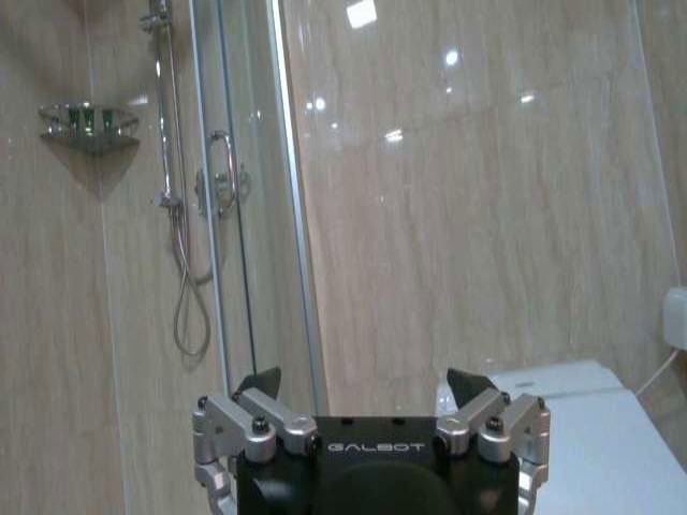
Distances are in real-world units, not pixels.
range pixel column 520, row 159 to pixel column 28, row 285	62.0 inches
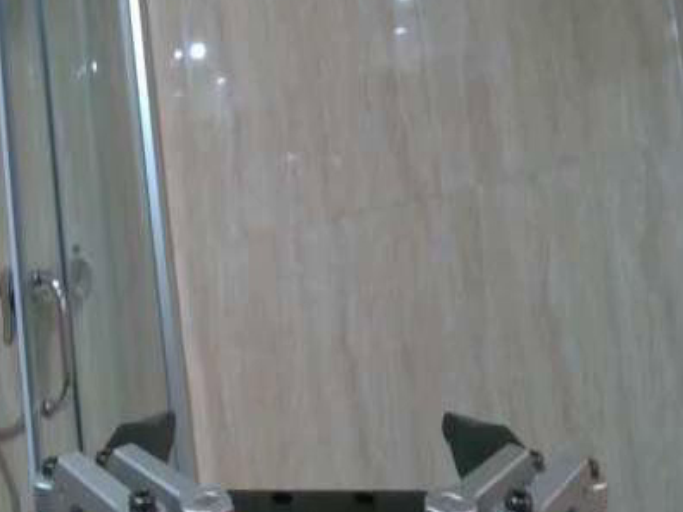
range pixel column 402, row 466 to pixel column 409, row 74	23.5 inches
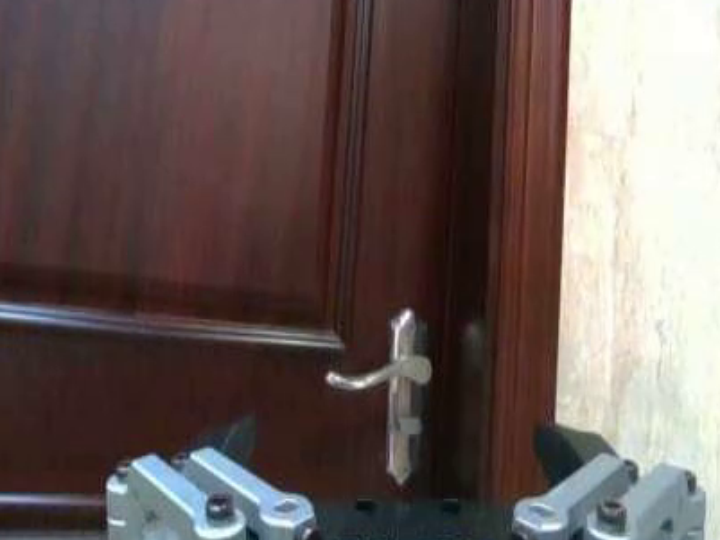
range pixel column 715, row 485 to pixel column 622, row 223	9.9 inches
